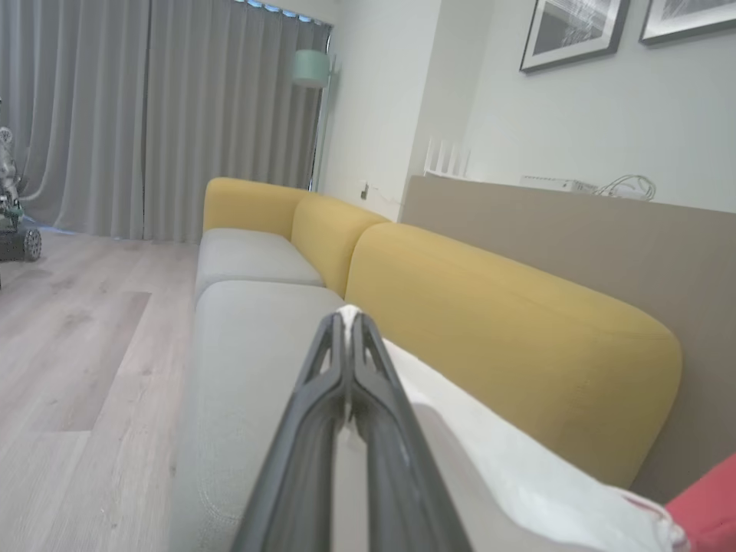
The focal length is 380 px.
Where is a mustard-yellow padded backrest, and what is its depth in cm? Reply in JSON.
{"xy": [550, 349], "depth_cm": 65.9}
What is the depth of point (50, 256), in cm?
232.6
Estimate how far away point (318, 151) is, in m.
3.230
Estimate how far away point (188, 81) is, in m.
2.925
